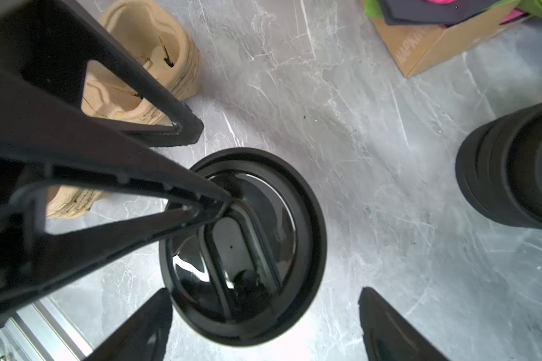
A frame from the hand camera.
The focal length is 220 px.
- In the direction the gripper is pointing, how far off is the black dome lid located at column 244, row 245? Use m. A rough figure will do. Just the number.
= 0.01
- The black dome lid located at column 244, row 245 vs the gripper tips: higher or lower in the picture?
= higher
